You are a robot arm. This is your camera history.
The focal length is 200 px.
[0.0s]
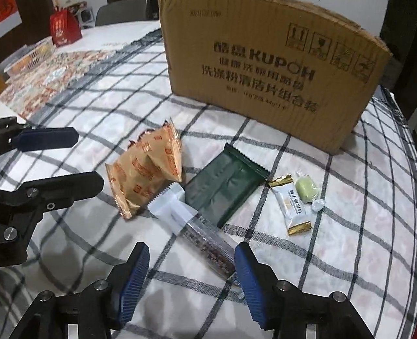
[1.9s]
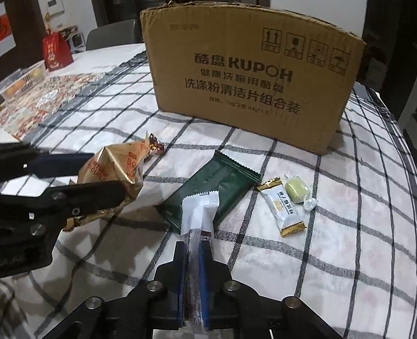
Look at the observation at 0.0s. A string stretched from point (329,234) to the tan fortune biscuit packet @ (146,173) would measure 0.179 m.
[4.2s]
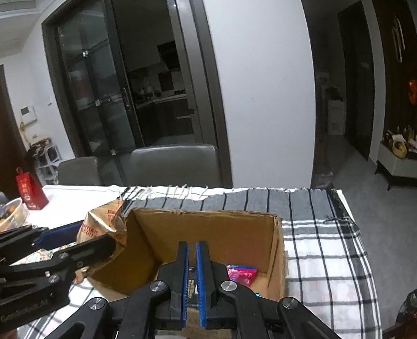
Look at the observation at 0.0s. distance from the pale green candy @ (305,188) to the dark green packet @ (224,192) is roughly 0.081 m
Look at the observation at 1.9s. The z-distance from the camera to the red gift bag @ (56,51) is 0.562 m.
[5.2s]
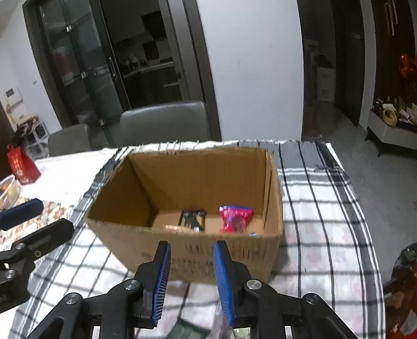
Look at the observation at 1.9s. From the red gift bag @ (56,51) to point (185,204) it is 0.926 m.
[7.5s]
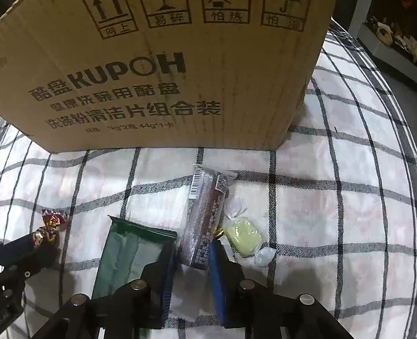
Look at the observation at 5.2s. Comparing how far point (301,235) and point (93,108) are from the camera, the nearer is point (301,235).
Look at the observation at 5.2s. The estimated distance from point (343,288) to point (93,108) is 2.023 m.
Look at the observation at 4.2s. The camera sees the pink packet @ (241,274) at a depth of 0.293 m.
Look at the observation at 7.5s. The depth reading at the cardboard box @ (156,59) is 0.079 m.
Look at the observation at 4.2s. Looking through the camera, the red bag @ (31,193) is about 0.624 m away.
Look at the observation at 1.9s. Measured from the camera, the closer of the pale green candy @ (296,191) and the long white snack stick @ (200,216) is the long white snack stick.
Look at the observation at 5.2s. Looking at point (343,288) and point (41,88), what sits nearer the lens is point (343,288).
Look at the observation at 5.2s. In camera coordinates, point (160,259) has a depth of 0.092 m.
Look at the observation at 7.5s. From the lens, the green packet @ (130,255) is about 0.118 m away.
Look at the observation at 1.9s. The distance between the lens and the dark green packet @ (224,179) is 0.181 m.
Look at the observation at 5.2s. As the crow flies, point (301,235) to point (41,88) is 2.269 m.
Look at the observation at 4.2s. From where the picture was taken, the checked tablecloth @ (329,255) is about 0.327 m away.
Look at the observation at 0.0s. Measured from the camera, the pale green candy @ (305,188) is 0.178 m away.
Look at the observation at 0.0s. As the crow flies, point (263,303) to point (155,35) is 0.607 m.
